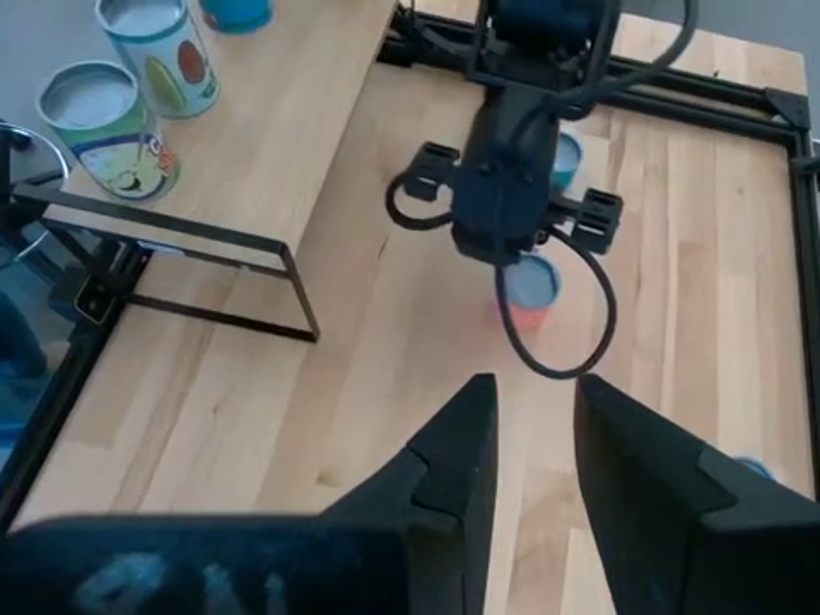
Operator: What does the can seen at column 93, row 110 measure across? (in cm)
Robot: It's about 6.0 cm across.
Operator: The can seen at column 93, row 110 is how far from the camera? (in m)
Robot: Around 0.375 m.
